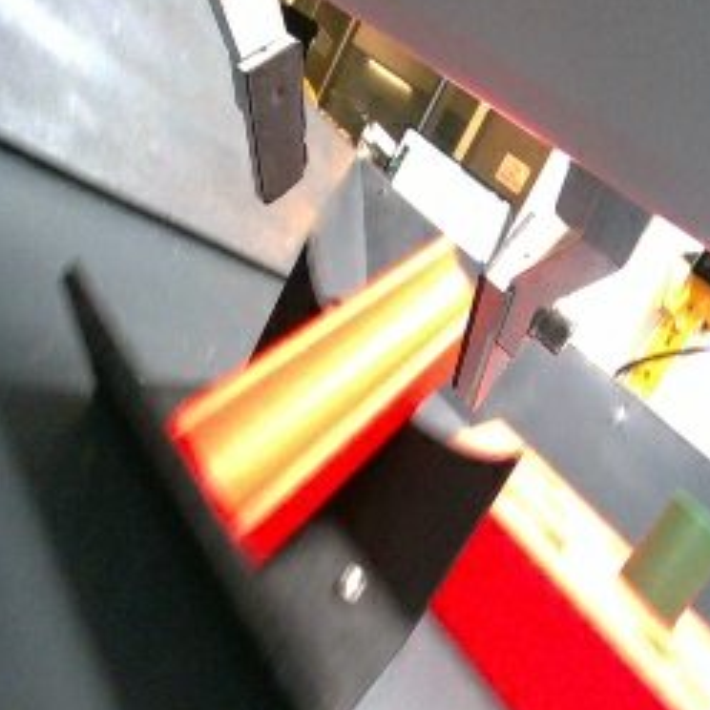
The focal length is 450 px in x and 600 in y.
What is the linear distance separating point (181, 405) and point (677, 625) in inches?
11.76

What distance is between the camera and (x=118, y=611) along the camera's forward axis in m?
0.114

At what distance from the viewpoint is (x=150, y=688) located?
105 mm

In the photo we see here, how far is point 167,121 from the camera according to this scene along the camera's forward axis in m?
0.359

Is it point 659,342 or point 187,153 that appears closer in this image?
point 187,153

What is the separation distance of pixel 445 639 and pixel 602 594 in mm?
78

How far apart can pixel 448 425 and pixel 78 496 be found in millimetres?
432

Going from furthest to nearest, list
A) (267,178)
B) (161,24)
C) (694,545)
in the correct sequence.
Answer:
(161,24)
(694,545)
(267,178)

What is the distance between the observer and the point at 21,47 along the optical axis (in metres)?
0.264

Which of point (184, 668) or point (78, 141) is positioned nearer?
point (184, 668)

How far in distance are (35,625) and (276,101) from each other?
5.10 inches

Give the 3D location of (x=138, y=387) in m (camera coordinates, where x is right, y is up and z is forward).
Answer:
(-0.056, -0.006, 0.115)

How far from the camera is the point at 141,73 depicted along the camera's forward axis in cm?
34.3

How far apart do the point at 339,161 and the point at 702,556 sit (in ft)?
1.780

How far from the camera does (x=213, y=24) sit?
0.432 metres

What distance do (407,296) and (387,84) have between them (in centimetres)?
429.7

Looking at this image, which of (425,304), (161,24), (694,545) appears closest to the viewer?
(425,304)

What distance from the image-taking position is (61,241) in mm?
229

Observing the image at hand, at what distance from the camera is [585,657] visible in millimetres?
182

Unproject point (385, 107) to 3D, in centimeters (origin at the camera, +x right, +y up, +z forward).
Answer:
(27.3, 169.3, 405.3)

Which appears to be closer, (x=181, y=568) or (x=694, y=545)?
(x=181, y=568)

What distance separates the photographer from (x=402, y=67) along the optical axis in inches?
159.03

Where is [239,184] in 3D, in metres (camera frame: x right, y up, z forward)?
(-0.113, 0.124, 0.431)
